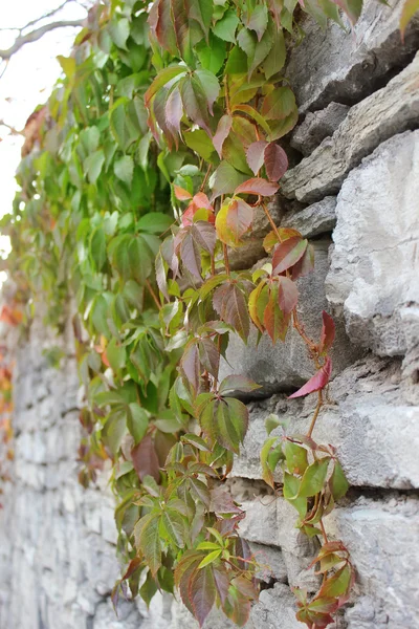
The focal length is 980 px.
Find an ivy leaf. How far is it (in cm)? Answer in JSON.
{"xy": [202, 592], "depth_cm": 117.8}
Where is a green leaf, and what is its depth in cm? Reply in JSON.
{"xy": [150, 541], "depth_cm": 126.5}
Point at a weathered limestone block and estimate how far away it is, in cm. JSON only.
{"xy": [293, 349], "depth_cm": 125.5}
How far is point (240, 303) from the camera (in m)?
1.200
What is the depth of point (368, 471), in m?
1.115
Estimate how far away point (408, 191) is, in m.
1.091
